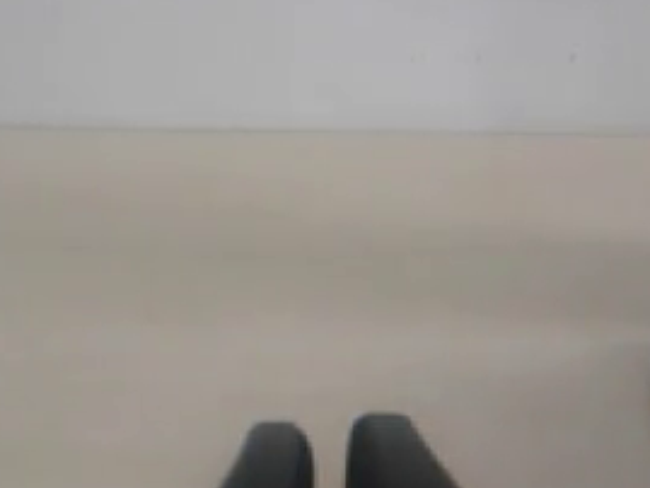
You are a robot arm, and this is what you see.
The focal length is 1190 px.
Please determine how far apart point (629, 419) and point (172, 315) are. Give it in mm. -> That's roughly 198 mm.
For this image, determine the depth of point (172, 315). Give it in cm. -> Point (172, 315) sits about 52 cm away.
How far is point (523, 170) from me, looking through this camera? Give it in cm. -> Looks like 66 cm.
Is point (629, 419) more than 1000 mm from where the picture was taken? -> No
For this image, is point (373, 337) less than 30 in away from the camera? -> Yes
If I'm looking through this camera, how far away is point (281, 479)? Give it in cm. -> Somewhere near 10 cm.
